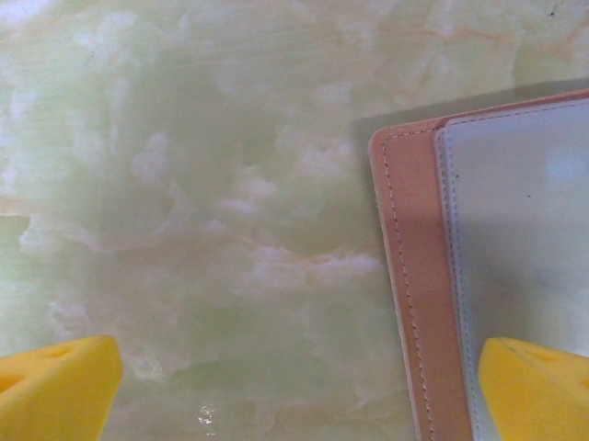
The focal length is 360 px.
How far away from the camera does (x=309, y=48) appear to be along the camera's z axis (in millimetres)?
104

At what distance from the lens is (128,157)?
0.346ft

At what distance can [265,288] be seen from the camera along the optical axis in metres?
0.103

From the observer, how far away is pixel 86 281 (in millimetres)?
106

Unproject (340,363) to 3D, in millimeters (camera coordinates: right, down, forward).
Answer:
(13, 41, 102)

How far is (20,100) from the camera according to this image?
0.107m

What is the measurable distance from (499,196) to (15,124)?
0.457 feet

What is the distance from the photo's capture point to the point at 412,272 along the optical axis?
0.099 metres

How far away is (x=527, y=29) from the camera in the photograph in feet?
0.331

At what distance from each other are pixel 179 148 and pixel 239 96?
23mm

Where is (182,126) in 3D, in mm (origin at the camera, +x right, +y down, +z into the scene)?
(-33, -27, 105)

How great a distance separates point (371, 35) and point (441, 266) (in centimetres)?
6.8

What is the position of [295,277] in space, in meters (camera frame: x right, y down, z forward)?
(0.000, 0.016, 0.103)

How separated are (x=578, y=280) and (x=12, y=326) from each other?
16.0 cm

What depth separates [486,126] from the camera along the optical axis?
0.298ft

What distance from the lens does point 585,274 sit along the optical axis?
0.093 metres

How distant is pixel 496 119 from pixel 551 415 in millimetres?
66

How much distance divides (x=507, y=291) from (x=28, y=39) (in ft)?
0.511
